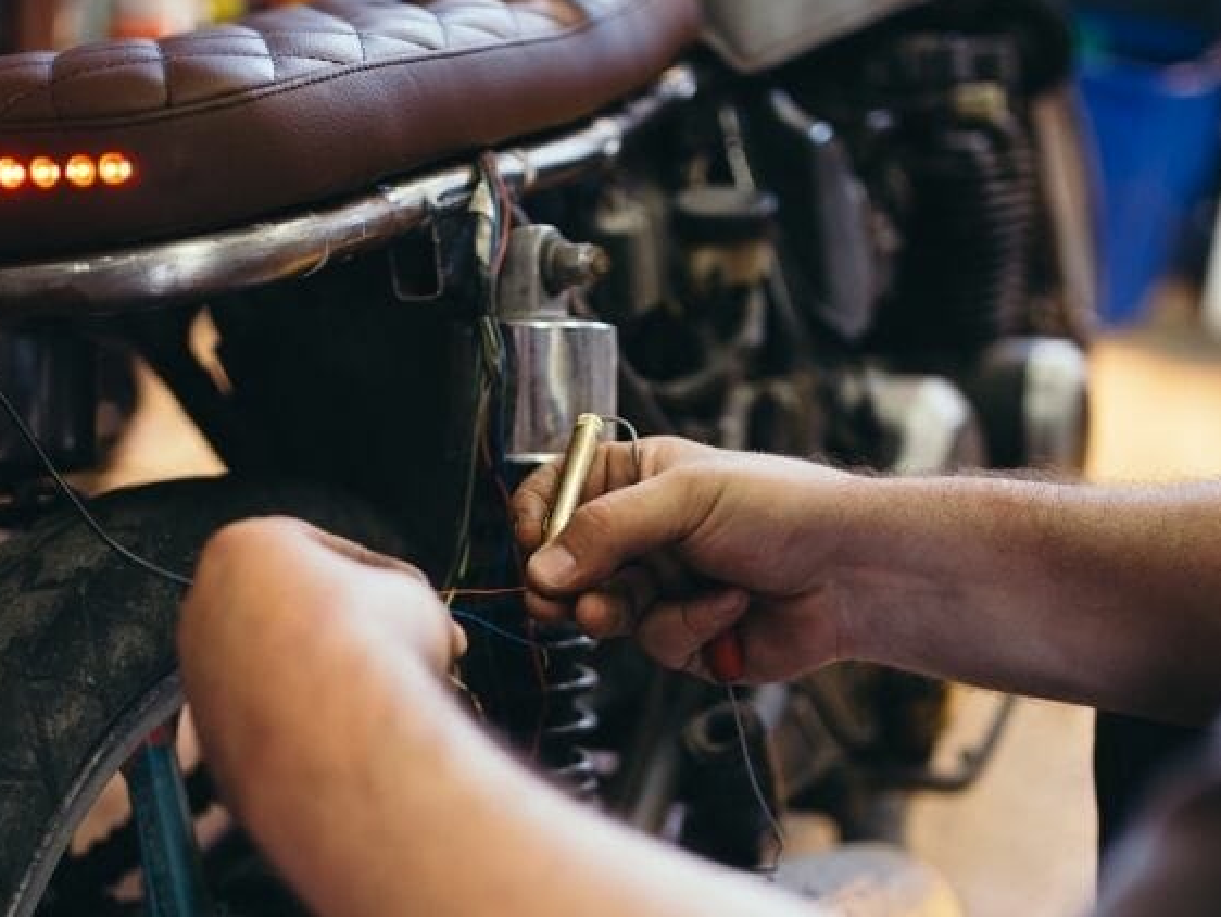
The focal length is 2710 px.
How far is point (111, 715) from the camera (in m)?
1.318
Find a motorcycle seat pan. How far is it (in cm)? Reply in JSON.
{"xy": [214, 118], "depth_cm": 129.2}
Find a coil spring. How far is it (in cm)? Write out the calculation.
Position in the image: (568, 709)
Edges: (563, 624), (572, 794)
Span in pixels = √((572 - 563)² + (794 - 624)²) = 170 px
True span ≈ 9.5 cm
Distance from the camera = focal length · true span / span in pixels = 2710 · 9.5 / 170 = 151.4 cm
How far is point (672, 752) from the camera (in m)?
1.680
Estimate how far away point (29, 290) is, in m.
1.273
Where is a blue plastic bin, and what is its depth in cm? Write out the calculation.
Position in the image: (1150, 144)
Edges: (1133, 320), (1159, 22)
Span in pixels = √((1159 - 1133)² + (320 - 22)²) = 299 px
True span ≈ 43.9 cm
Distance from the camera = focal length · true span / span in pixels = 2710 · 43.9 / 299 = 397.9 cm
